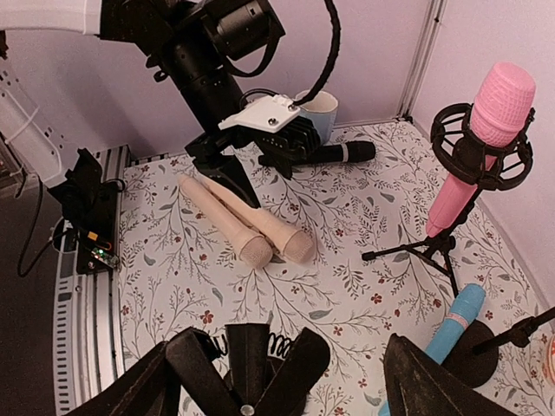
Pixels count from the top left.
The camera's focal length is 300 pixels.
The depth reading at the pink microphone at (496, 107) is 16 cm.
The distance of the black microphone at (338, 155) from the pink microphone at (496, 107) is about 40 cm.
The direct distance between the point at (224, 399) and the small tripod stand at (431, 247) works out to 42 cm.
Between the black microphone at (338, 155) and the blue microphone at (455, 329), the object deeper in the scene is the black microphone.
